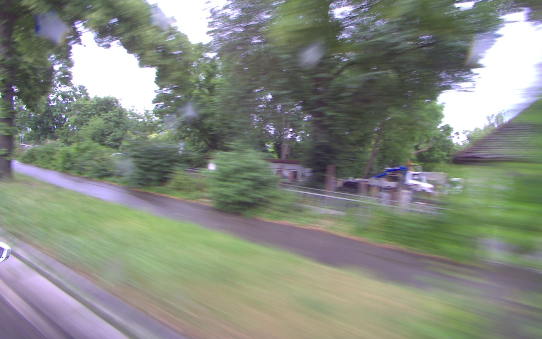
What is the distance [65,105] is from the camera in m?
52.1

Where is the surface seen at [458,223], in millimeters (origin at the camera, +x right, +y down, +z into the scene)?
(3728, 900, 5572)

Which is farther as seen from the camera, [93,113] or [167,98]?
[93,113]

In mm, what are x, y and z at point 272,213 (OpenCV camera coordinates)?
(13, 989, 7885)

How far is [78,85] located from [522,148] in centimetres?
6855

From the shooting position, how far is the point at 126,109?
44820 millimetres

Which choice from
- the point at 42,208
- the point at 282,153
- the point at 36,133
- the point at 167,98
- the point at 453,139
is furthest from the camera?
the point at 453,139

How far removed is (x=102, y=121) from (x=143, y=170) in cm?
3381

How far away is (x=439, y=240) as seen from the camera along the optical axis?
19.4ft

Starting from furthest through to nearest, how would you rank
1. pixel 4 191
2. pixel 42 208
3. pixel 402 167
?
pixel 402 167 → pixel 4 191 → pixel 42 208

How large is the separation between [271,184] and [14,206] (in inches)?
223

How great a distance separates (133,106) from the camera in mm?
55128

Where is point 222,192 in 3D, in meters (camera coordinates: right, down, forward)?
(-1.40, 0.42, 7.89)

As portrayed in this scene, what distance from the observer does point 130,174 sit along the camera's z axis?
1096cm

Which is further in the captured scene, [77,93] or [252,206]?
[77,93]

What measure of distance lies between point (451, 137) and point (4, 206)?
75.5m

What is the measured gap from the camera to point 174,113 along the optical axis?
75.4 feet

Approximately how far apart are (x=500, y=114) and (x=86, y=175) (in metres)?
15.3

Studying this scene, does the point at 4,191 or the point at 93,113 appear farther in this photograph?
the point at 93,113

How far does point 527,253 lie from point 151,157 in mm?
10696

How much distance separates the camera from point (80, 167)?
523 inches

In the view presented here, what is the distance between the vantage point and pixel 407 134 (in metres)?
25.8

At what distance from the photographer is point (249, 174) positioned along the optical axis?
8.14 meters
